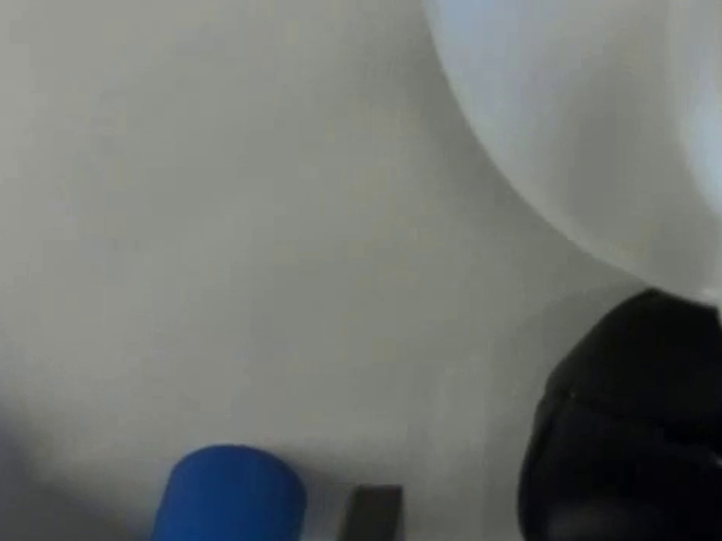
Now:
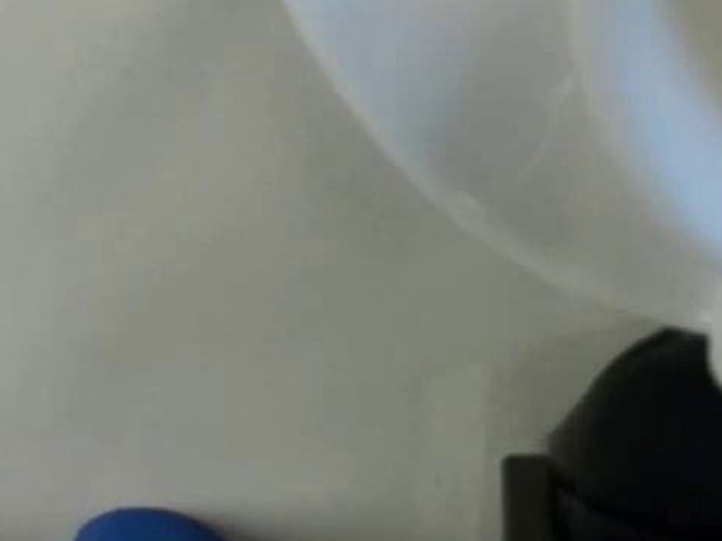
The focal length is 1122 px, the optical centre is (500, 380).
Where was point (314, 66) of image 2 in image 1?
[426, 94]
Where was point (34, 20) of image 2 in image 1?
[221, 50]
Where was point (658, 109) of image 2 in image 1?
[710, 134]
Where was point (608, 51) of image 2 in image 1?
[684, 97]
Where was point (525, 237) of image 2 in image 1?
[584, 226]
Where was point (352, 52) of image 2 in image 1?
[477, 87]
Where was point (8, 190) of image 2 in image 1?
[175, 177]
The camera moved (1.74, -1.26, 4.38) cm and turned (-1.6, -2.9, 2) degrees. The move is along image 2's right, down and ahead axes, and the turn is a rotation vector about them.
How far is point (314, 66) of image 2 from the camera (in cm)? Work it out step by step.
In image 1: (426, 94)
Lens distortion: small
Without the rotation = (426, 94) rotated by (1.6, 2.9, -2) degrees = (472, 63)
Disparity in x = 472 - 314 = 158 px
Pixels from centre = 472 - 500 = -28 px
Depth = (focal length * move right - pixels from centre * move ahead) / disparity = (1122 * 1.74 - (-28) * 4.38) / 158 = (1952.28 - (-122.64)) / 158 = 2074.92 / 158 = 13.1 cm
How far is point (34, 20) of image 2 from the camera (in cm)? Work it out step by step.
In image 1: (221, 50)
Lens distortion: small
Without the rotation = (221, 50) rotated by (1.6, 2.9, -2) degrees = (267, 29)
Disparity in x = 267 - 34 = 233 px
Pixels from centre = 267 - 500 = -233 px
Depth = (focal length * move right - pixels from centre * move ahead) / disparity = (1122 * 1.74 - (-233) * 4.38) / 233 = (1952.28 - (-1020.54)) / 233 = 2972.82 / 233 = 12.8 cm
